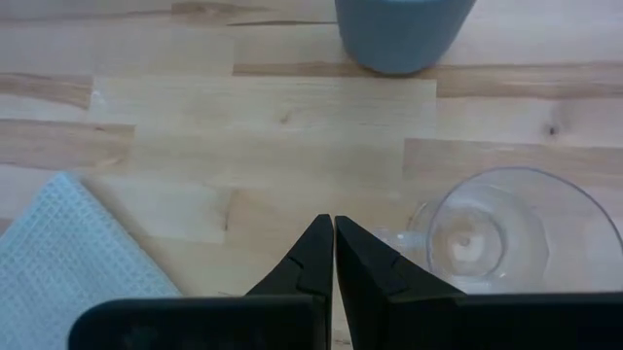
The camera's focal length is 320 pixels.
Toward the blue-grey handled mug seen at (399,33): must the grey cloth seen at (74,263) shift left or right in the frame?
right

To place the grey cloth seen at (74,263) at the blue-grey handled mug seen at (399,33), would a person move it down or up in the picture?
up

